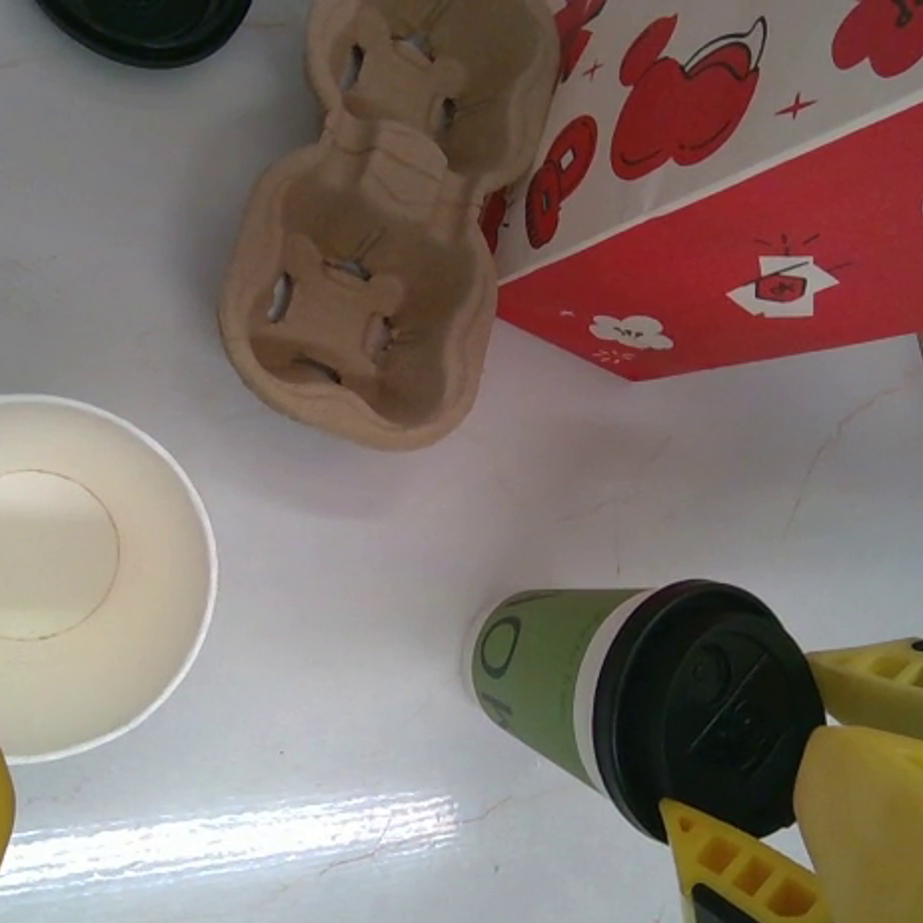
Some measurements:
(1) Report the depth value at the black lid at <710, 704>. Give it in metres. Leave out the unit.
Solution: 0.246
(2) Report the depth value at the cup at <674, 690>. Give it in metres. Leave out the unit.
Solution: 0.241
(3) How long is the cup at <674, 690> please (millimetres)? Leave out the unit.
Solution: 128
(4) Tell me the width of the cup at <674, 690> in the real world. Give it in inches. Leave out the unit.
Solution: 3.1
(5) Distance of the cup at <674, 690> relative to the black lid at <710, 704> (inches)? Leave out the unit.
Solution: 0.6
